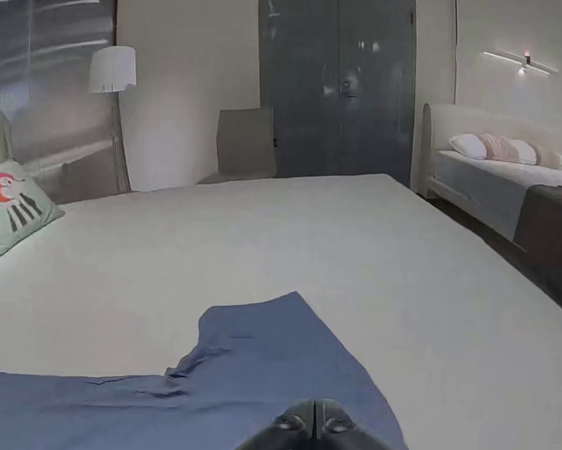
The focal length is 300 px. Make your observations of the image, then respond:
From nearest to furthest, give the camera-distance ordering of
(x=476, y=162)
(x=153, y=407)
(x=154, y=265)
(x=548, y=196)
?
(x=153, y=407), (x=154, y=265), (x=548, y=196), (x=476, y=162)

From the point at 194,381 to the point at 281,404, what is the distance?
0.11m

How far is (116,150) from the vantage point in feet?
8.41

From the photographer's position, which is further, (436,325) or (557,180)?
(557,180)

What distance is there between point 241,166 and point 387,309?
1.67 m

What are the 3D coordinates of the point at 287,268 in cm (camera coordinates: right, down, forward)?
(1.1, 7.9, 55.3)

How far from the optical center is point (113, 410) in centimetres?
26.1

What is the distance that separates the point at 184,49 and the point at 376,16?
69.71 inches

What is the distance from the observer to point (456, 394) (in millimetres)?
255

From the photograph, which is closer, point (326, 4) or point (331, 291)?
point (331, 291)

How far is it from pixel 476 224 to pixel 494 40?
216.1 cm

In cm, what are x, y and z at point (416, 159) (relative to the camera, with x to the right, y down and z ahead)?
(133.7, -69.7, 282.3)

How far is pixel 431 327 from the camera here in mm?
365

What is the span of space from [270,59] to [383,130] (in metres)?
1.25

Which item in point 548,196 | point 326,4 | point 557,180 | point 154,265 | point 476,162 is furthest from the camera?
point 326,4

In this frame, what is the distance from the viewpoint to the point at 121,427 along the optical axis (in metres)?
0.24

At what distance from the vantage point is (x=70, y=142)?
1.94m

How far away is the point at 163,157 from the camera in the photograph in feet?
9.10

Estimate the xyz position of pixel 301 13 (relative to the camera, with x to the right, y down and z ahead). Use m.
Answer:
(0.122, -1.953, 2.398)

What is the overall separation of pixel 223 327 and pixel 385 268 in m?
0.31

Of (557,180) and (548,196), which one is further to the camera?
(557,180)

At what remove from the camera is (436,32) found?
2.37 meters

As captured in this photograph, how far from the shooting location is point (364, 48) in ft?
8.19
